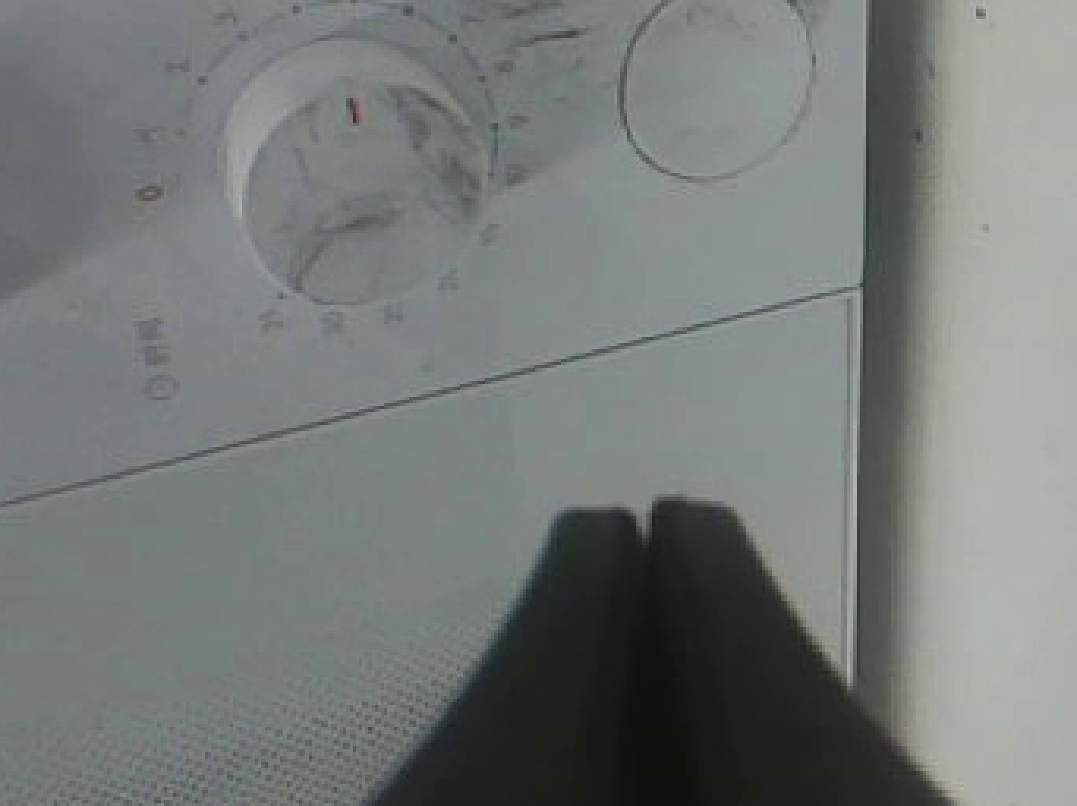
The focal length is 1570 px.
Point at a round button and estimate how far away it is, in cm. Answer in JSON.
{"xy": [716, 70], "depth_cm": 25.7}
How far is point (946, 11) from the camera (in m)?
0.28
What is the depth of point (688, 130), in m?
0.26
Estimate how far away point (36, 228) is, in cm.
22.4
